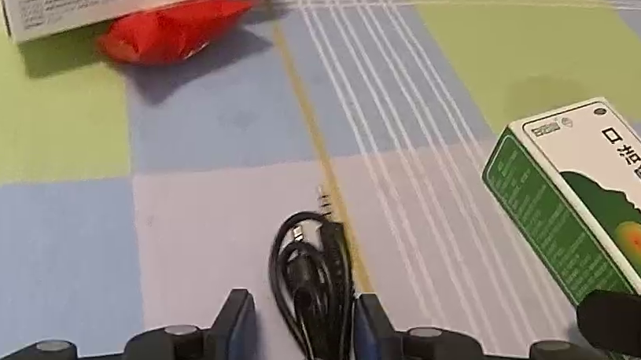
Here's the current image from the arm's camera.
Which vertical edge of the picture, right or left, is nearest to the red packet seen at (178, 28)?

left

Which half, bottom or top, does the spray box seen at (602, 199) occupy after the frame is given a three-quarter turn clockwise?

top

